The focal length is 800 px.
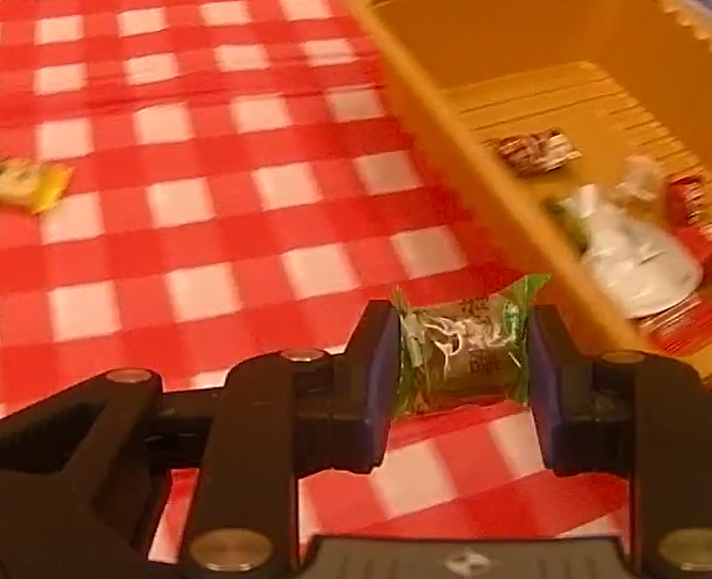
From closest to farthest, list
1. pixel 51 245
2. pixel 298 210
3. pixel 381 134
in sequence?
pixel 51 245 → pixel 298 210 → pixel 381 134

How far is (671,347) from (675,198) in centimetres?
12.1

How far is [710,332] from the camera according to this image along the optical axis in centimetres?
33.0

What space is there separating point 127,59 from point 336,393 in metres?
0.395

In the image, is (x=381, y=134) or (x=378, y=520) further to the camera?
(x=381, y=134)

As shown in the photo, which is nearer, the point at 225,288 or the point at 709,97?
the point at 225,288

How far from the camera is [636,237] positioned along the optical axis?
355 millimetres

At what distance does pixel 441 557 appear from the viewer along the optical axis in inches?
2.59

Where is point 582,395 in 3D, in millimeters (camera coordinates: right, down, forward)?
(30, 15, 105)

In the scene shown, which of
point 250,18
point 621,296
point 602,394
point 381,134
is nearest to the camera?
point 602,394

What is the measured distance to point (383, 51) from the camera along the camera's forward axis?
1.242 feet

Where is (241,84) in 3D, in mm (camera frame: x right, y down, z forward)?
(-67, -116, 445)

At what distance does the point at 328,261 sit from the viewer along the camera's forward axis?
376mm

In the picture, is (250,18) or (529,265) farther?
(250,18)

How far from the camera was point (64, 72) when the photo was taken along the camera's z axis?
436 millimetres

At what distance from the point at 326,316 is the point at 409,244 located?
6.1 centimetres

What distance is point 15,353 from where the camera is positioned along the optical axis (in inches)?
12.70

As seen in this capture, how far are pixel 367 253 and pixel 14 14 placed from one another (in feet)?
0.950

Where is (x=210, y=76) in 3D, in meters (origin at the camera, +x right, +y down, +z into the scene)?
(-0.086, -0.120, 0.447)

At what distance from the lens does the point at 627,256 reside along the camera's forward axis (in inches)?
13.70

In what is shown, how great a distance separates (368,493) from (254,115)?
0.736 feet

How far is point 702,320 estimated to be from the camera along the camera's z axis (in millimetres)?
330

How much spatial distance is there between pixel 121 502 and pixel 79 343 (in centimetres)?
26.4
